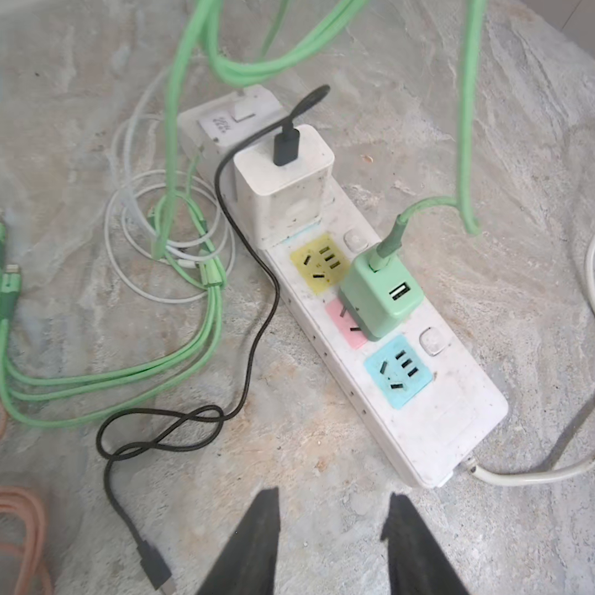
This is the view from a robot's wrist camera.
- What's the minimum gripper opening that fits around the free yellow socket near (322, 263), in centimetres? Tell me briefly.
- To grasp the free yellow socket near (322, 263), the gripper must open about 3.2cm.
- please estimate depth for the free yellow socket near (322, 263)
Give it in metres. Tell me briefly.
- The distance between the lens and the free yellow socket near (322, 263) is 0.255m.
